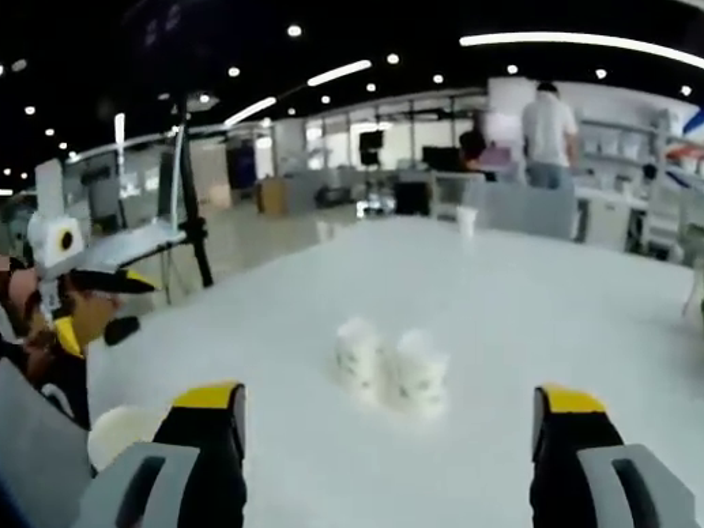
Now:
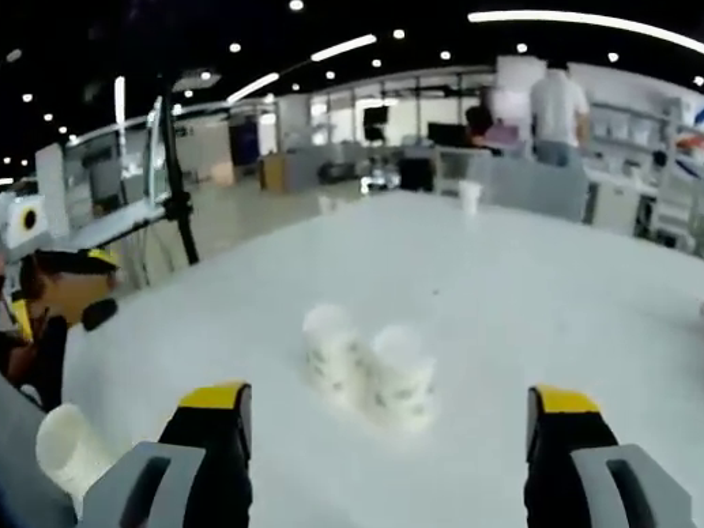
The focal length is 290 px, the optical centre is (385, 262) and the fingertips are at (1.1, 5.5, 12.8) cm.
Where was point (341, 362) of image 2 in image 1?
[369, 363]
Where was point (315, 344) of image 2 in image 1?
[348, 348]
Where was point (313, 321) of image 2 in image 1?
[346, 330]
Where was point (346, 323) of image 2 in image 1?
[372, 330]
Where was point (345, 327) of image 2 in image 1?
[372, 333]
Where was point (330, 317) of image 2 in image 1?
[359, 326]
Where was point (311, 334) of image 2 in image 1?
[344, 339]
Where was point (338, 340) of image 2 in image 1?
[367, 344]
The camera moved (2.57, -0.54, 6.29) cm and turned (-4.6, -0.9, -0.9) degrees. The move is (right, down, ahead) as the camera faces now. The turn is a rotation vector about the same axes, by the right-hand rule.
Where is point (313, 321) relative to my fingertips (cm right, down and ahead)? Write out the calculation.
Match in image 1: (346, 330)
Lens distortion: small
With the camera's turn undone = (346, 330) rotated by (4.6, 0.9, 0.9) degrees = (350, 305)
Parallax in x = 350 - 313 = 37 px
Pixels from centre = 350 - 385 = -35 px
Depth = (focal length · move right - pixels from centre · move ahead) / parallax = (290 · 2.57 - (-35) · 6.29) / 37 = (745.3 - (-220.15)) / 37 = 965.45 / 37 = 26.1 cm
Right of the camera ≈ -6.7 cm
Down from the camera ≈ 5.6 cm
From the fingertips = (right, down, depth) - fingertips = (-6.7, 5.6, 26.1) - (1.1, 5.5, 12.8) = (-7.8, 0.1, 13.3) cm
If I closed now, would that point be between the fingertips? no
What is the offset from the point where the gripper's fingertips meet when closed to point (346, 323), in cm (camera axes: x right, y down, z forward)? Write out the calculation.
Match in image 1: (372, 330)
Lens distortion: small
With the camera's turn undone = (372, 330) rotated by (4.6, 0.9, 0.9) degrees = (376, 306)
Parallax in x = 376 - 346 = 30 px
Pixels from centre = 376 - 385 = -9 px
Depth = (focal length · move right - pixels from centre · move ahead) / parallax = (290 · 2.57 - (-9) · 6.29) / 30 = (745.3 - (-56.61)) / 30 = 801.91 / 30 = 26.7 cm
Right of the camera ≈ -3.7 cm
Down from the camera ≈ 5.8 cm
From the fingertips = (right, down, depth) - fingertips = (-3.7, 5.8, 26.7) - (1.1, 5.5, 12.8) = (-4.8, 0.3, 13.9) cm
If I closed now, would that point be between the fingertips? no
